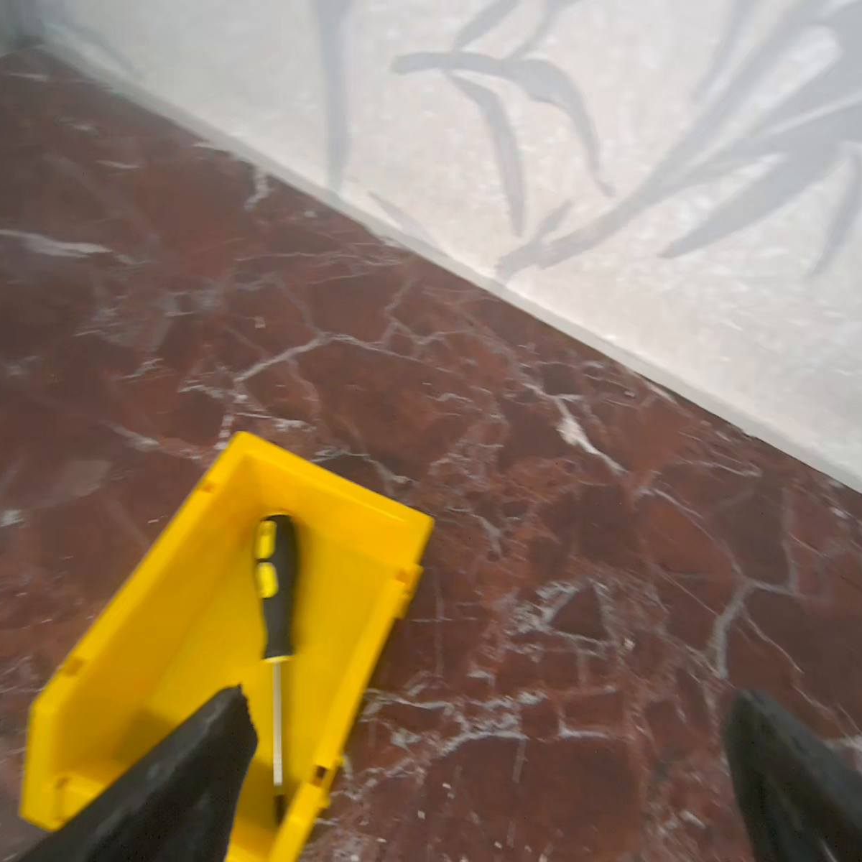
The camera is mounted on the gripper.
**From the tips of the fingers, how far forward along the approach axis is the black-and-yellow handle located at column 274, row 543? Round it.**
18 centimetres

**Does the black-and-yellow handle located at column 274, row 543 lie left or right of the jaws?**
left

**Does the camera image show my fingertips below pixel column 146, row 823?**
no

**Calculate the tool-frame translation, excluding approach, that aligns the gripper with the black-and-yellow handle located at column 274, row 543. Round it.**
left by 13 centimetres, down by 10 centimetres

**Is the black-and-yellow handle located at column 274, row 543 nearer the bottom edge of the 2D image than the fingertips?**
no

